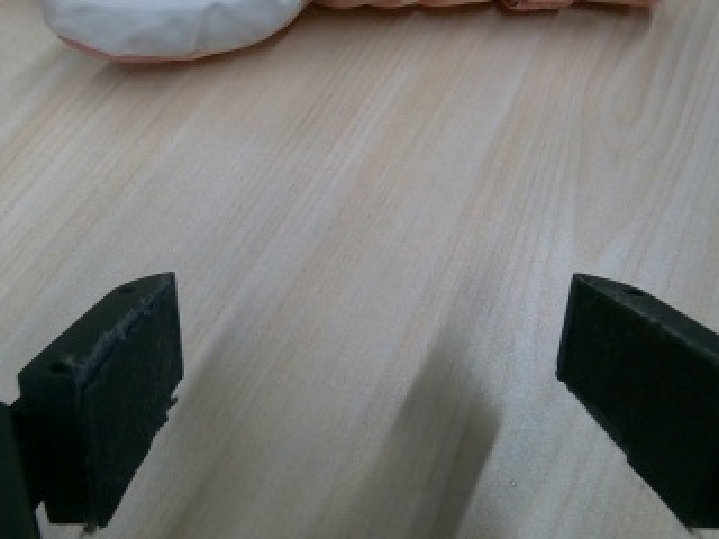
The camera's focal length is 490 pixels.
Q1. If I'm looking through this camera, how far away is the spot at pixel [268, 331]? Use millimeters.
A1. 115 mm

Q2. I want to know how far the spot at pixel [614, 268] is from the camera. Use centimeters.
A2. 13.7 cm

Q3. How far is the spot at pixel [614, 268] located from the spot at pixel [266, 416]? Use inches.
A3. 4.0 in

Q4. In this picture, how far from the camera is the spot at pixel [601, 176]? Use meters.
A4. 0.149 m

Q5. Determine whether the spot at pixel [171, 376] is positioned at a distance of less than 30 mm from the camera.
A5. no

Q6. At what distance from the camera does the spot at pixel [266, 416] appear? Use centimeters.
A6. 10.7 cm

